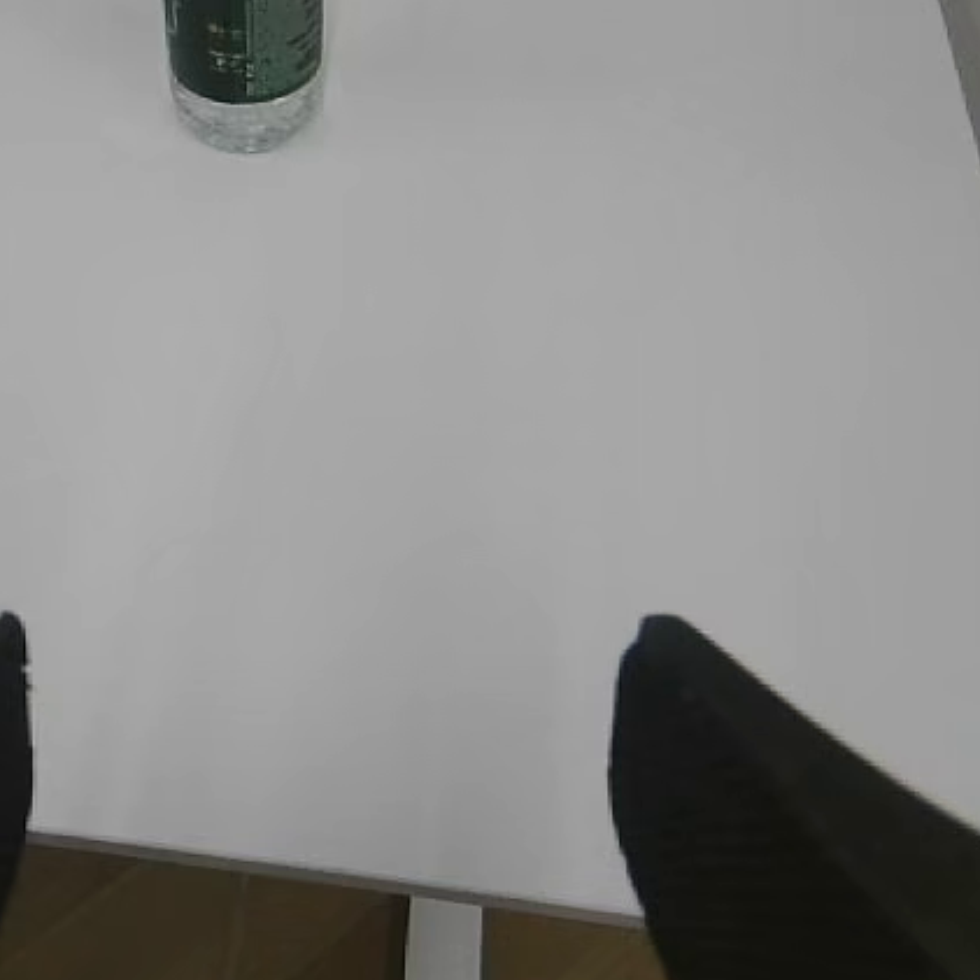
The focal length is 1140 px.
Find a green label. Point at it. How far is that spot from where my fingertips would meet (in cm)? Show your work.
Where the fingertips would meet: at (317, 659), depth ≈ 12.1 cm
Green label: at (243, 36), depth ≈ 40.7 cm
Ahead = object depth - fingertip depth = 40.7 - 12.1 = 28.6 cm
Right of the fingertips ≈ -2.9 cm
Down from the fingertips ≈ -16.2 cm
Straight-line distance = √(ahead² + right² + down²) = √(28.6² + (-2.9)² + (-16.2)²) = 33.0 cm
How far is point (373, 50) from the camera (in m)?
0.49
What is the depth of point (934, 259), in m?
0.44
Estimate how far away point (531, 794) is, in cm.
32.4
